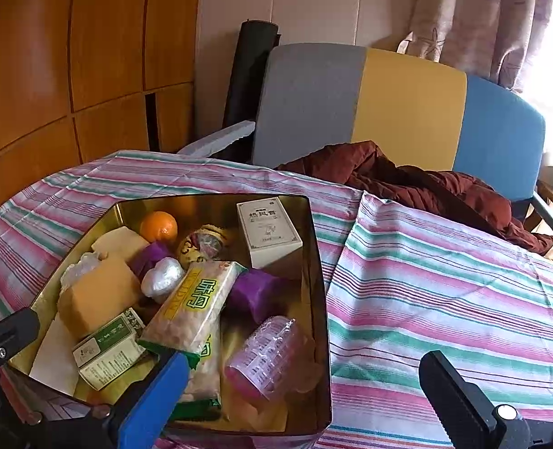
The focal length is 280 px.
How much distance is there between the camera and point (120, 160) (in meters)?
0.674

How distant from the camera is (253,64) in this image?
3.460ft

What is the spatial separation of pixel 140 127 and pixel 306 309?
116.4 cm

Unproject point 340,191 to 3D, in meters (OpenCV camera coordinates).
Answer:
(0.111, -0.060, 0.482)

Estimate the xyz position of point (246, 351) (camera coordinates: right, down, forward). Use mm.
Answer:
(-22, 85, 174)

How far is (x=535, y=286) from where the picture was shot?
293mm

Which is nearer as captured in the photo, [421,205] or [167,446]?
[167,446]

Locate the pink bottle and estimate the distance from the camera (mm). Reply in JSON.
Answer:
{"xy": [266, 359], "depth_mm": 171}

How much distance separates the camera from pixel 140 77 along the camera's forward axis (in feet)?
3.207

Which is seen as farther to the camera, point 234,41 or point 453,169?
point 234,41

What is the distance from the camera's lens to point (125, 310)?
0.699 ft

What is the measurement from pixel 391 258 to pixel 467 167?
0.752 metres

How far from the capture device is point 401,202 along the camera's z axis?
1.746 feet

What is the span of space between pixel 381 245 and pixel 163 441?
0.339 meters

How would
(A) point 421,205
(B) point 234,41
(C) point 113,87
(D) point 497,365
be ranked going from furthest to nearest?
(B) point 234,41, (C) point 113,87, (A) point 421,205, (D) point 497,365

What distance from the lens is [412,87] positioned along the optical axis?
808mm

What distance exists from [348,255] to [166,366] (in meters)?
0.275

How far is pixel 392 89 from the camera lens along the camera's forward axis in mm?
835
